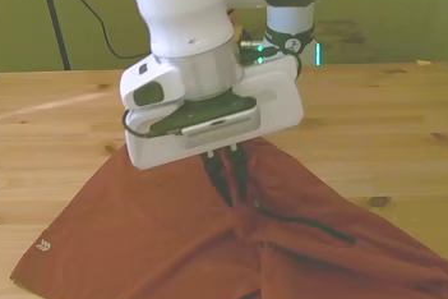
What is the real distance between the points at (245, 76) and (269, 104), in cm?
4.4
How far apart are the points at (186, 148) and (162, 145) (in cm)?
2.8
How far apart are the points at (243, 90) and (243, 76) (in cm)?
1.5
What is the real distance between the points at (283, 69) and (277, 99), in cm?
3.4
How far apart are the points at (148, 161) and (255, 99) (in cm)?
13.8
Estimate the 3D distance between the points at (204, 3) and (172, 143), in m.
0.166
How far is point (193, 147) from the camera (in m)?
0.557
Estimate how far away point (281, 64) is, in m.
0.545
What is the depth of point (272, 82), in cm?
53.8
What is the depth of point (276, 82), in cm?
53.9
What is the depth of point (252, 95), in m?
0.544
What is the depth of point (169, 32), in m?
0.479
